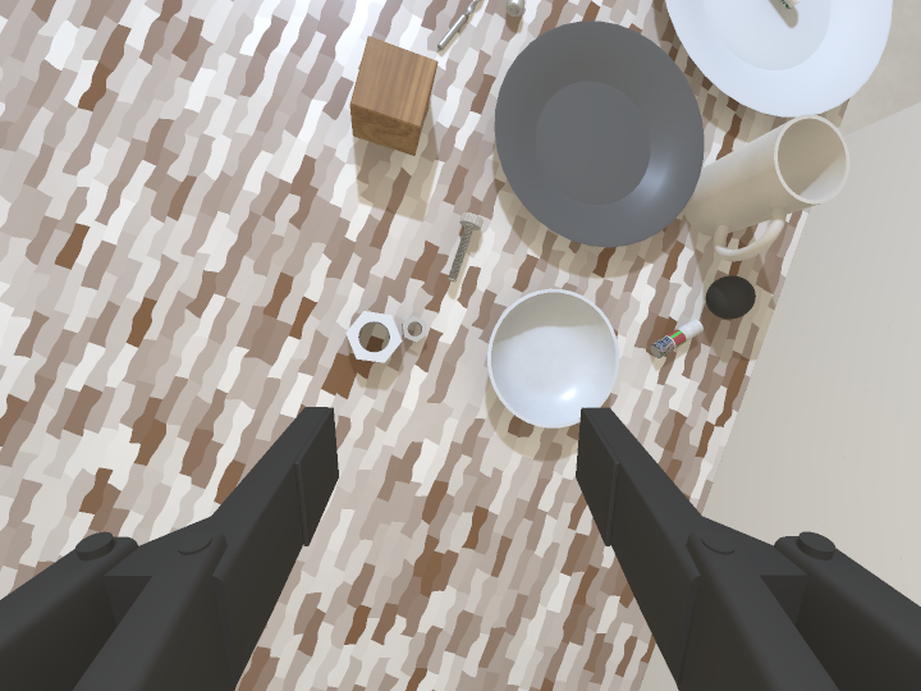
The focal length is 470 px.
the nut @ (369, 319) depth: 14.6in
remaining end effector advance to the ball @ (731, 297): 11.4in
Own-frame vertical fingertip shift toward the point at (632, 193): Up
required gripper move to reach the plate @ (599, 133): 5.0in to the right, 4.9in up and 13.5in forward
finger alignment to the block @ (392, 96): 1.9in to the left and 5.5in up
three-part fingertip move to the point at (560, 668): 3.6in to the right, 13.2in down and 8.0in forward
gripper-frame vertical shift to the bolt @ (464, 241): 1.4in up
the bowl @ (553, 357) horizontal side vs hand: Right
